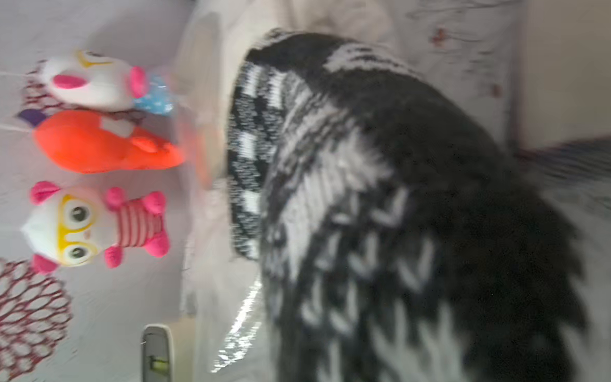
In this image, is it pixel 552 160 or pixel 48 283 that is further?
pixel 48 283

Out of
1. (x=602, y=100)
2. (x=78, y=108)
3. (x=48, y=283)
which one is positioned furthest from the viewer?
(x=48, y=283)

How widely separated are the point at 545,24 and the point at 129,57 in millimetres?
735

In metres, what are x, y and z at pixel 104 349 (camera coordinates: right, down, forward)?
(-0.379, 0.286, 0.779)

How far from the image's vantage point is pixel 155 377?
2.046ft

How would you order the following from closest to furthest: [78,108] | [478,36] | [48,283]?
[478,36]
[78,108]
[48,283]

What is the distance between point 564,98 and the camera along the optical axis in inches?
5.35

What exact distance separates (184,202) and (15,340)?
13.13 inches

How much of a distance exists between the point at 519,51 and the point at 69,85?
62.7cm

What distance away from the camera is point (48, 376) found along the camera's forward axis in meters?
0.74

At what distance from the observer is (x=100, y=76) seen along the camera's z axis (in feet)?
1.98

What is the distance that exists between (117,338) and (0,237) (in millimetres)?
263

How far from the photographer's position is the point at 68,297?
2.418 feet

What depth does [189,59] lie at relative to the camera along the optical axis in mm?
500

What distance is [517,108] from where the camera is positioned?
6.04 inches

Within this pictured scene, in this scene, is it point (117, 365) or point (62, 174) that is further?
point (117, 365)

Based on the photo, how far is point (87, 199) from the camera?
0.64 m

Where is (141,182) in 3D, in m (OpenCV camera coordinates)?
(-0.287, -0.016, 0.706)

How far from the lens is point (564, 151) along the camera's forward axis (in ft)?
0.43

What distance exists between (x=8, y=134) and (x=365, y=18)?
2.031 feet

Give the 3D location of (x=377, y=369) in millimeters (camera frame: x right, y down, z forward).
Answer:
(12, 27, 57)

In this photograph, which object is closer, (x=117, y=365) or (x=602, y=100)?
(x=602, y=100)

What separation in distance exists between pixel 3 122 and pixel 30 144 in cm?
4.1
